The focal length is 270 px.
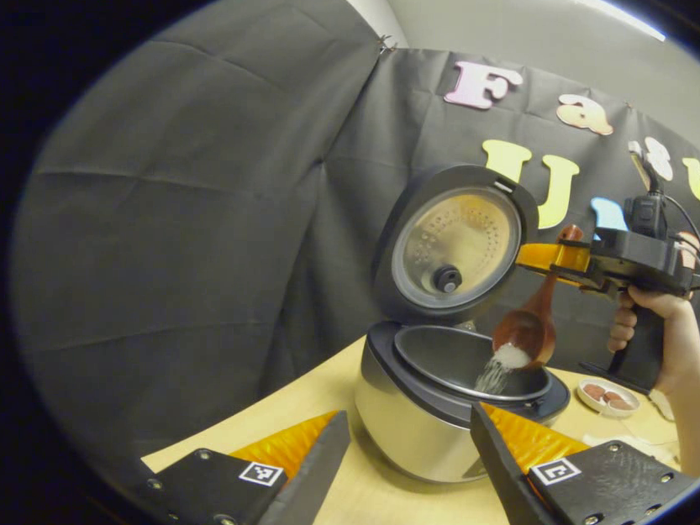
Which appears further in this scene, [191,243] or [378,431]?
[191,243]

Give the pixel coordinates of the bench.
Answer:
[392,517]

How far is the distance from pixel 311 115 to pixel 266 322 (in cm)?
77.0

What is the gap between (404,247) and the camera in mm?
343

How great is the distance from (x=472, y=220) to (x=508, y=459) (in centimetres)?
34.7

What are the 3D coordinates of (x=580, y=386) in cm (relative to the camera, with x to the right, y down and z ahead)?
(58.9, 37.4, 43.8)

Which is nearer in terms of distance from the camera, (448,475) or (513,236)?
(448,475)

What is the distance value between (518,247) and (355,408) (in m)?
0.399

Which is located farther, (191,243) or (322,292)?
(322,292)

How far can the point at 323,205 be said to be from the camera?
2.979ft

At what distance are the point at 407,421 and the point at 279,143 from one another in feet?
2.663

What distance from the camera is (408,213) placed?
311mm

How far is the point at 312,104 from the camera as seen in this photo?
2.491 feet

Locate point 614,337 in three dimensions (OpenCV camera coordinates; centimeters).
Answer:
(29.3, 9.3, 18.0)

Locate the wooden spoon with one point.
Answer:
(531, 326)

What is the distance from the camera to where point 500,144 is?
2.448 ft

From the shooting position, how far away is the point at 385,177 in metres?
0.863

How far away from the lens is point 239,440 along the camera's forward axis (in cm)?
24.1

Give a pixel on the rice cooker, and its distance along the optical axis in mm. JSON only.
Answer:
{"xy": [425, 392], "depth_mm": 211}

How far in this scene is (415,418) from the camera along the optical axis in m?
0.197
